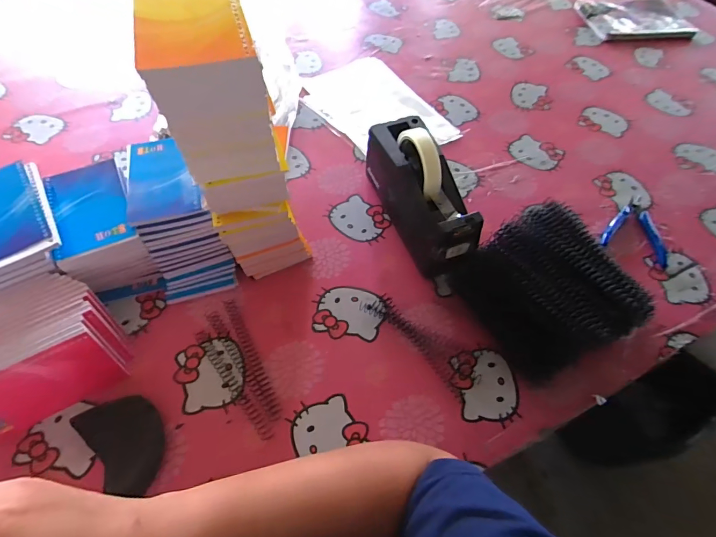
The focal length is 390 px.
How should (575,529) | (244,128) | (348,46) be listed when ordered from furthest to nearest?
1. (575,529)
2. (348,46)
3. (244,128)

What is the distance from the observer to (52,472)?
1.264 feet

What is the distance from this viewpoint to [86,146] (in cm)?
61.7

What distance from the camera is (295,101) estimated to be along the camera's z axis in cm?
55.8

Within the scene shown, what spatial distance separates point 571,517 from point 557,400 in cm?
102.8

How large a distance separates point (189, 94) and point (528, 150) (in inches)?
21.10

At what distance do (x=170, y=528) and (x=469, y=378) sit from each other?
0.323m

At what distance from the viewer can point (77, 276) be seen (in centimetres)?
42.4

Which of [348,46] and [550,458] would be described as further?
[550,458]

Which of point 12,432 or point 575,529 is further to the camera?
point 575,529

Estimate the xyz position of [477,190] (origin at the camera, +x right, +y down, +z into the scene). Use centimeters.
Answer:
(18.0, -11.7, 59.2)

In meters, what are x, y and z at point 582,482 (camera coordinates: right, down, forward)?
(0.663, 0.633, 1.159)

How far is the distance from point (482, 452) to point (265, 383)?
240 mm

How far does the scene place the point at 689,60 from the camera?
0.811m

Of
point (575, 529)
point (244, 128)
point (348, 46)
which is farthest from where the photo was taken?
point (575, 529)

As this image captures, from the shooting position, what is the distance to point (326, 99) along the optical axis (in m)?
0.694

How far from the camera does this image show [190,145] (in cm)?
32.9

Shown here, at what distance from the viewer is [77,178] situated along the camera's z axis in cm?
47.2

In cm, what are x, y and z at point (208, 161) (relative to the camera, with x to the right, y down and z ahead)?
(-13.4, -9.5, 35.1)

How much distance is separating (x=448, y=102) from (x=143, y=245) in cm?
54.9

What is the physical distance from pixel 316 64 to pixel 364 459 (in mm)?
709

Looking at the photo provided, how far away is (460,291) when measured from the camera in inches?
19.11

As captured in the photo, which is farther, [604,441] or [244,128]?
[604,441]
